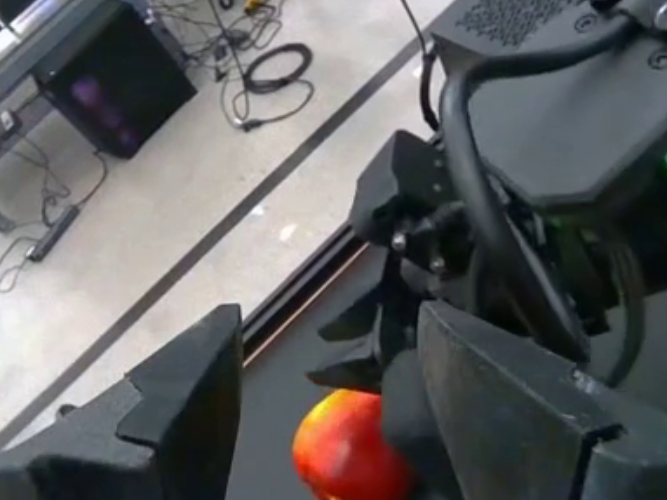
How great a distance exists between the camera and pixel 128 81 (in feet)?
7.29

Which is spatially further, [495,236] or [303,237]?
[303,237]

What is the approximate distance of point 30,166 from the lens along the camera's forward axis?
8.898 feet

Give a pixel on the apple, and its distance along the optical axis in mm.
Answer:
[349, 450], 348 mm

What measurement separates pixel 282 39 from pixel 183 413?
8.256ft

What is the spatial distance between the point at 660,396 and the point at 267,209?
5.113ft

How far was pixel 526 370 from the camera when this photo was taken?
0.08 meters

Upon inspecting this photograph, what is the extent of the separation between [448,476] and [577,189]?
112 millimetres

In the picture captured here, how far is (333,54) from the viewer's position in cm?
217.9

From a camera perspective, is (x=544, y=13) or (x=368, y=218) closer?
(x=368, y=218)

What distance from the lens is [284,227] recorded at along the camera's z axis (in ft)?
5.80

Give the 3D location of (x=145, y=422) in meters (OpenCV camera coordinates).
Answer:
(-0.021, 0.019, 0.062)

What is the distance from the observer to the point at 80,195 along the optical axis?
236.4cm

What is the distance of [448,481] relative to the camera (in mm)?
212

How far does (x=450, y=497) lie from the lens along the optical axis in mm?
224

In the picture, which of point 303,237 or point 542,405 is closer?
point 542,405

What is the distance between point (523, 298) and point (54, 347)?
205.3cm

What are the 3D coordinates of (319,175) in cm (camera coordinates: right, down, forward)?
(-5.1, -24.4, 183.5)
